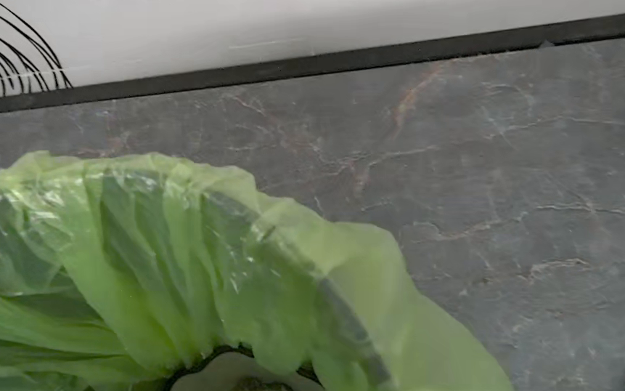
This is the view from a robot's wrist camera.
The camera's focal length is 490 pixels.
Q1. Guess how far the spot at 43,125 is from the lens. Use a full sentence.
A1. The spot at 43,125 has a depth from the camera of 472mm.

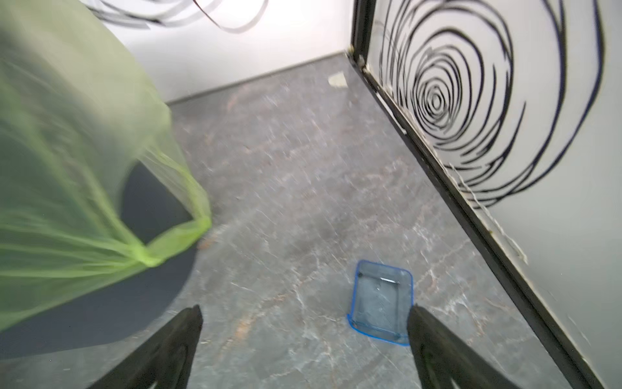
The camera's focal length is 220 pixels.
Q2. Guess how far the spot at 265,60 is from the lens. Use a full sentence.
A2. The spot at 265,60 has a depth from the camera of 422mm.

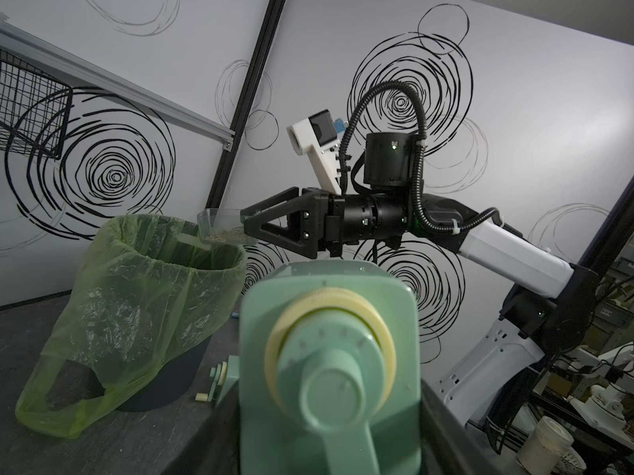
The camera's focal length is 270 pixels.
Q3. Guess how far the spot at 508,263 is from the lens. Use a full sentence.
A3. The spot at 508,263 has a depth from the camera of 356mm.

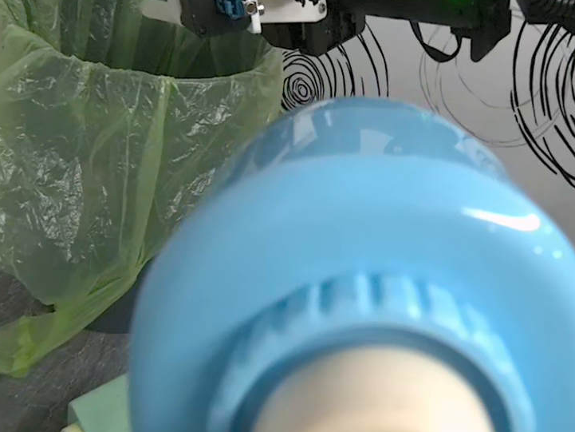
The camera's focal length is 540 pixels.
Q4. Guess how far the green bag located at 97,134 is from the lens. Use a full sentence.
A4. The green bag located at 97,134 has a depth from the camera of 344mm.

